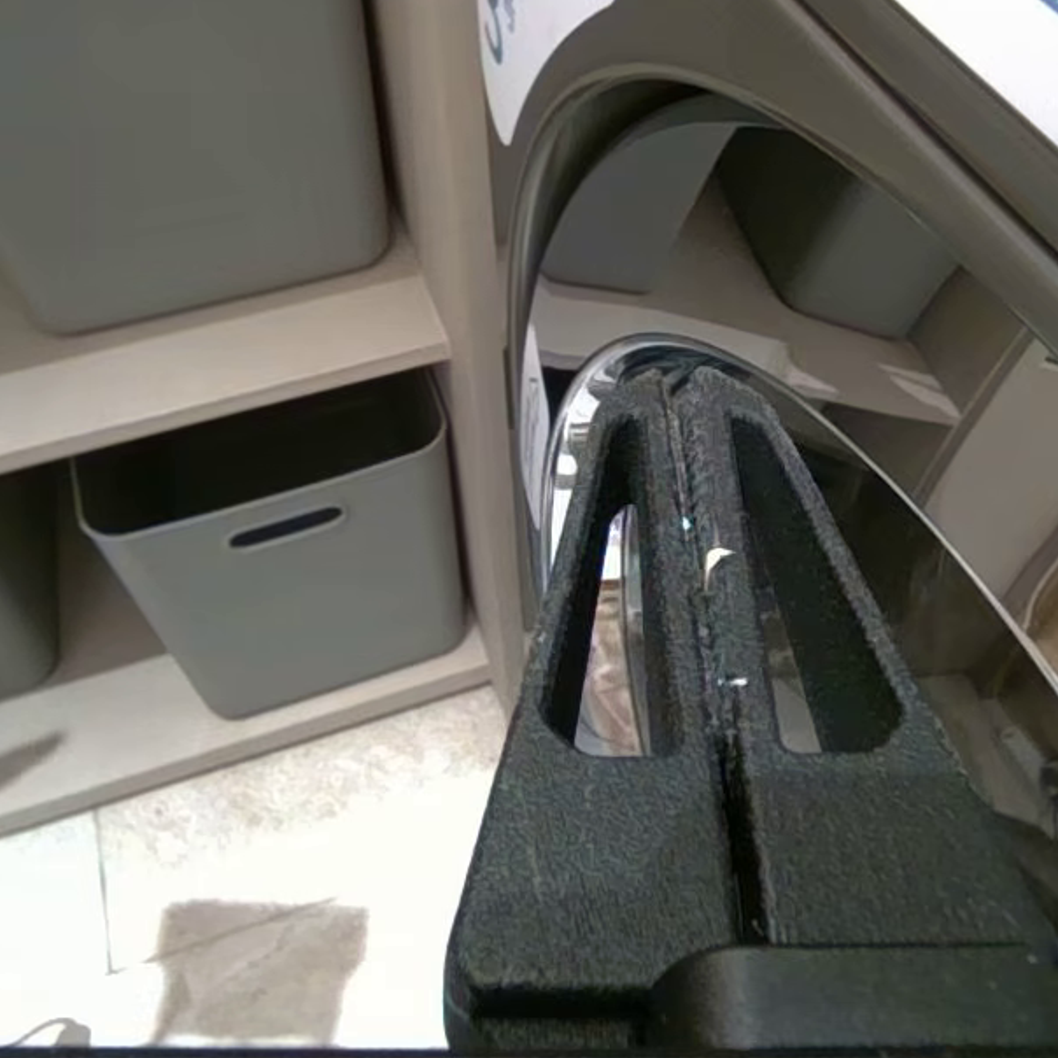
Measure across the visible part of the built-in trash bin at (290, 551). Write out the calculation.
Actual span: about 23.9 cm
Edge pixels: (131, 594), (450, 510)
Span in the image = sqrt((450 - 131)^2 + (594 - 510)^2) = 330 px
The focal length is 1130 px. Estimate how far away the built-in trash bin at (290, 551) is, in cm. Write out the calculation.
Depth = focal length * actual span / span in the image = 1130 * 23.9 / 330 = 81.8 cm
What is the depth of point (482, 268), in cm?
60.4
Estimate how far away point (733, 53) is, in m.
0.216
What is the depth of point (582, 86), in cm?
29.5
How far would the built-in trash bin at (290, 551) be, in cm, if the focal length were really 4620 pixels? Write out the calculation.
Depth = focal length * actual span / span in the image = 4620 * 23.9 / 330 = 334.6 cm
